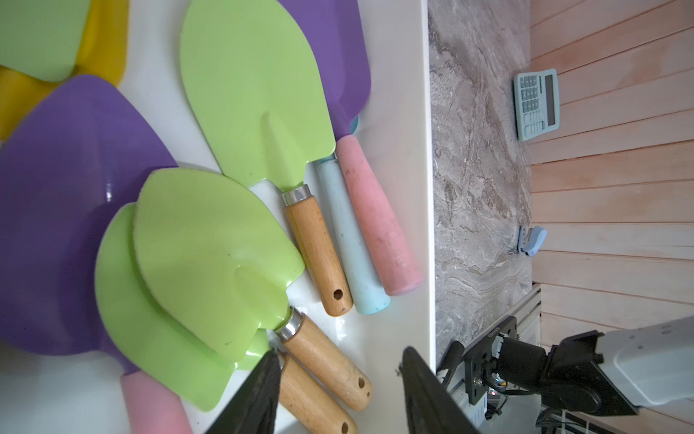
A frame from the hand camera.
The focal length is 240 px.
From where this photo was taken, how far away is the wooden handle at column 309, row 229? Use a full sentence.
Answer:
Measured from the camera, the wooden handle at column 309, row 229 is 0.155 m away.
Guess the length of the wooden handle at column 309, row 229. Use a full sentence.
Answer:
The longest visible dimension of the wooden handle at column 309, row 229 is 0.077 m.
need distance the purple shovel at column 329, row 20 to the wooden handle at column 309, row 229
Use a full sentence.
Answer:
In the real scene, the purple shovel at column 329, row 20 and the wooden handle at column 309, row 229 are separated by 0.133 m, point to point.
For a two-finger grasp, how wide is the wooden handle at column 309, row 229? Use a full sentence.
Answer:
To fit around the wooden handle at column 309, row 229, the fingers should spread 0.021 m.
